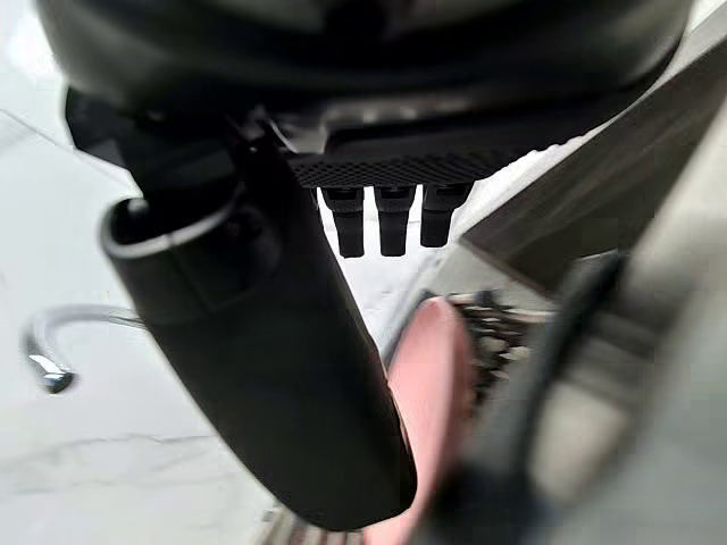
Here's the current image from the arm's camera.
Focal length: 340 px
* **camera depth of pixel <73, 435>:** 20 in
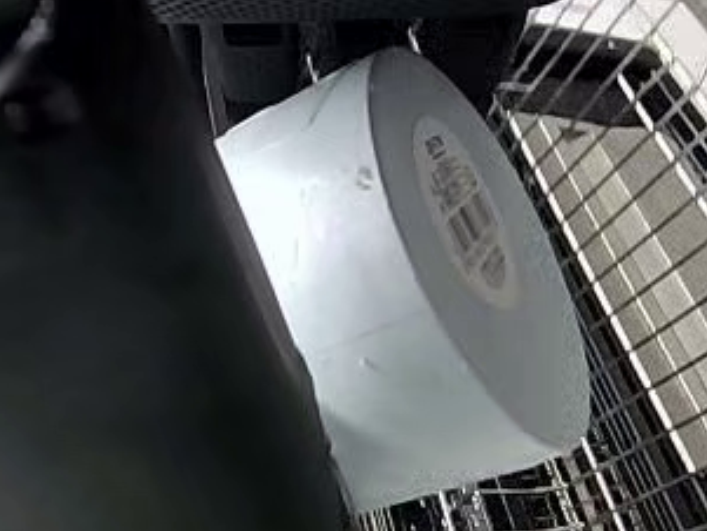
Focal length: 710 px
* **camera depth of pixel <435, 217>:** 4 in
